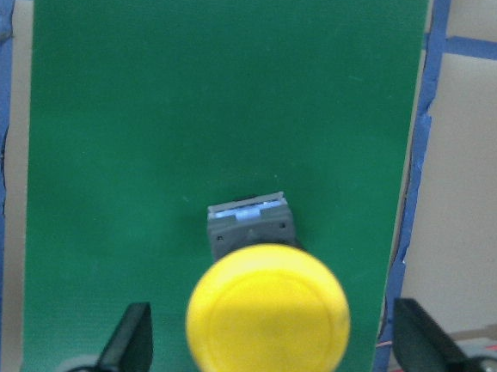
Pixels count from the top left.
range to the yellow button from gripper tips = 1.7 inches
